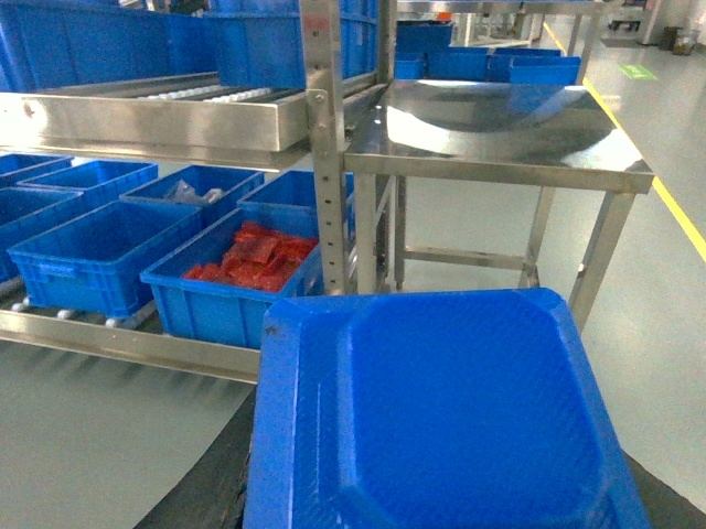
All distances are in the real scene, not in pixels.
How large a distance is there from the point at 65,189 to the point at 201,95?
0.840m

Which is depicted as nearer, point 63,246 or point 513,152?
point 513,152

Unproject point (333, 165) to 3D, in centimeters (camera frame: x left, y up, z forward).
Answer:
(5.4, 20.4, 82.2)

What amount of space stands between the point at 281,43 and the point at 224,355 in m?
0.751

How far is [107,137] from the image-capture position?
2.408ft

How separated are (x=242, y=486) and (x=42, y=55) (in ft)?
3.440

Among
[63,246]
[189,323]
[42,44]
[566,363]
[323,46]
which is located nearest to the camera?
[566,363]

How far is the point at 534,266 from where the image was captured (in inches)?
60.34

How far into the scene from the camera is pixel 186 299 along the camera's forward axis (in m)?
0.993

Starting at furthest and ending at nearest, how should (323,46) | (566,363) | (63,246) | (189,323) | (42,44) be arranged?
1. (63,246)
2. (189,323)
3. (42,44)
4. (323,46)
5. (566,363)

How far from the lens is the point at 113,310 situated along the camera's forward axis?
111.1 centimetres

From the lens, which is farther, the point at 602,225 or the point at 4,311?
the point at 4,311

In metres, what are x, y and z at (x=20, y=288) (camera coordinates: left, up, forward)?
(0.978, -0.034, 1.264)

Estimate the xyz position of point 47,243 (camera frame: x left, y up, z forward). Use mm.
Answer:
(859, 91, 1208)

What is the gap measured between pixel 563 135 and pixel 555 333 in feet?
3.228

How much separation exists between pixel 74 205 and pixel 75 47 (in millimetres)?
762

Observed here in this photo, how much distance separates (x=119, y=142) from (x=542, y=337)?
0.836 m

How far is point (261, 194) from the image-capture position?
5.131ft

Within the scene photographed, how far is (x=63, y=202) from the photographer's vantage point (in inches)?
56.95

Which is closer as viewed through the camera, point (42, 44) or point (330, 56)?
point (330, 56)

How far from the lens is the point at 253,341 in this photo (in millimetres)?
1009

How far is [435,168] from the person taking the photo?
2.699 ft

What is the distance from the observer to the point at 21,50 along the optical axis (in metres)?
0.787
